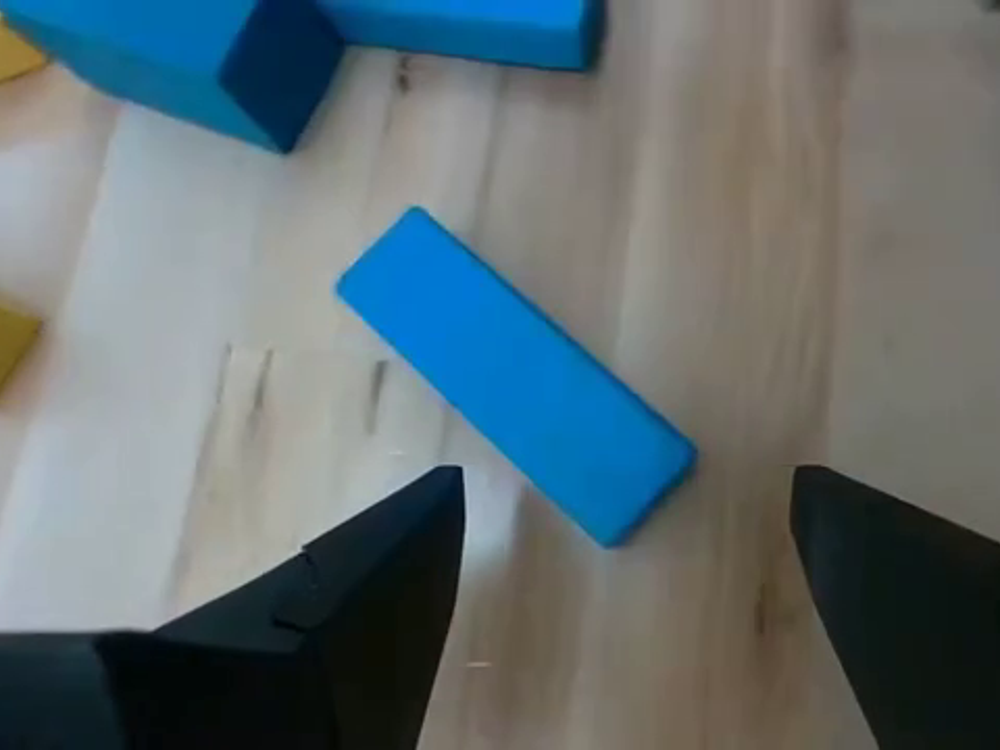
In this image, is the blue block located at x=596, y=448 narrower than 1cm? (yes/no)
No
Let me know the depth of the blue block located at x=596, y=448. Measure in cm.
12.5cm
Tell me how long the blue block located at x=596, y=448 is, end to end. Measure in cm.
7.6cm
